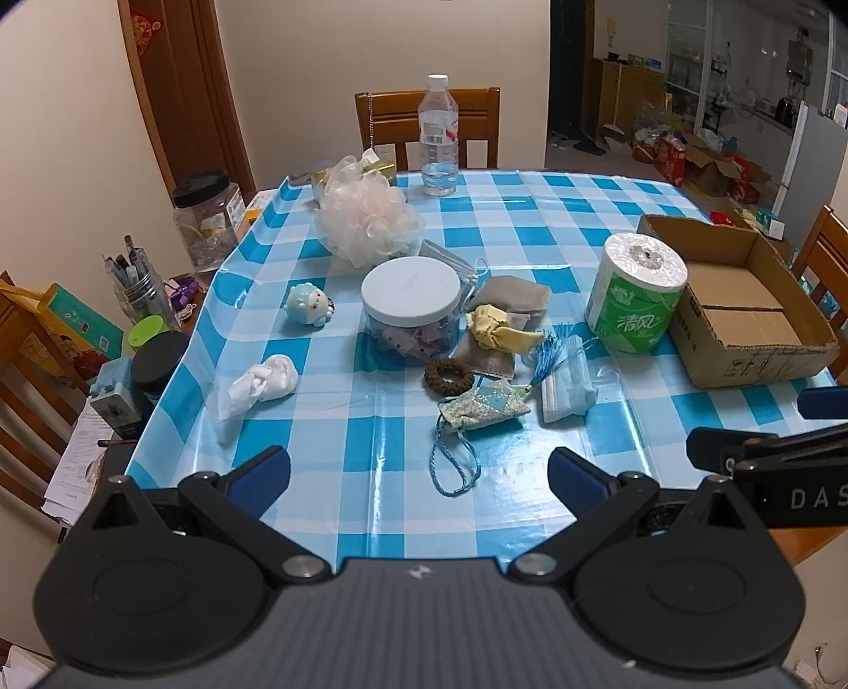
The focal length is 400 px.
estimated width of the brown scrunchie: 0.05 m.
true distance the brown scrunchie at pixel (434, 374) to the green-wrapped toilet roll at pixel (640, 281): 0.22 m.
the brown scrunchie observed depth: 0.38 m.
